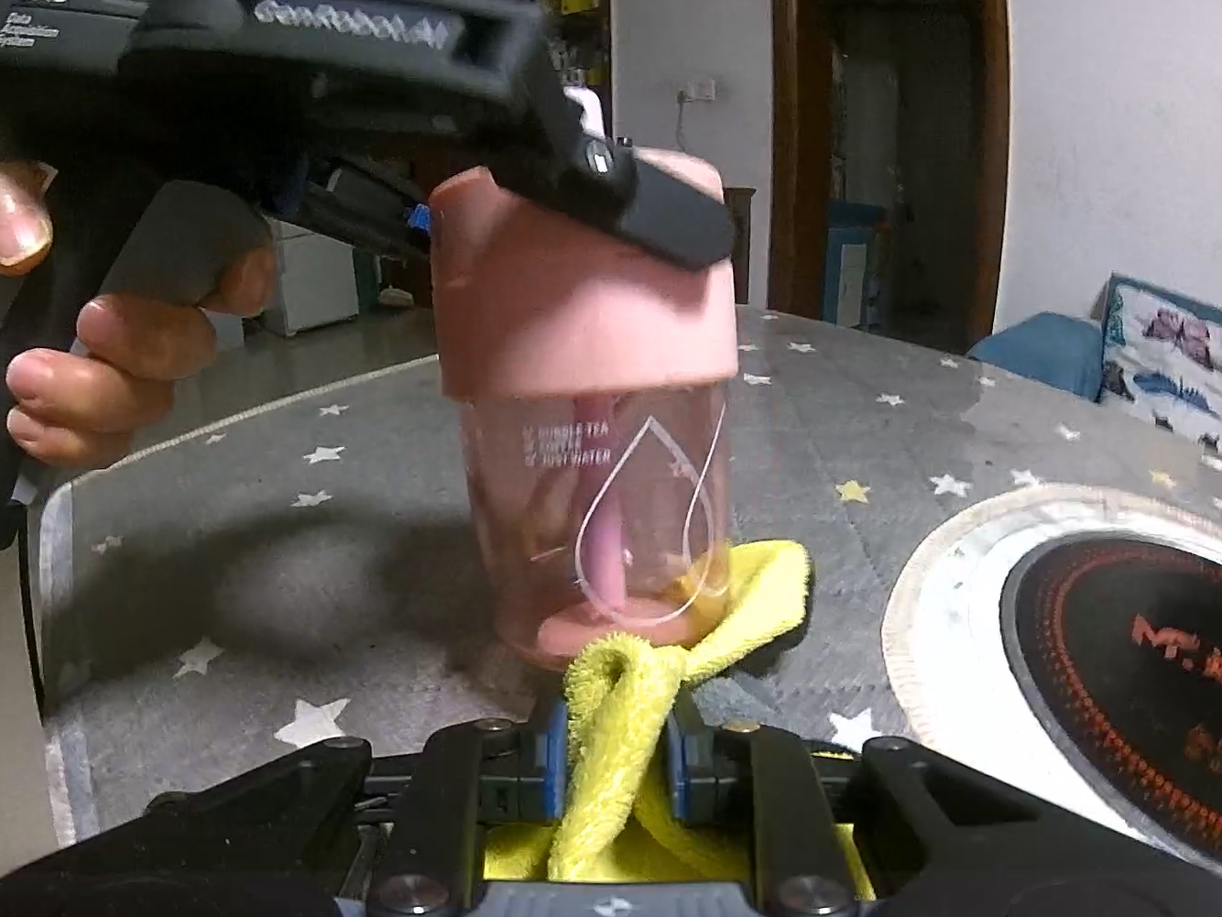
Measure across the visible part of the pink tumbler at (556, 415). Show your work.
Real size: about 6.5 cm
Opposite edges: (462, 422), (724, 404)
Size in pixels = sqrt((724 - 462)^2 + (422 - 404)^2) = 263 px
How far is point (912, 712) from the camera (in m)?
0.202
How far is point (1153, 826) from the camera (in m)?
0.147
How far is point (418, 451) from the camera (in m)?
0.385
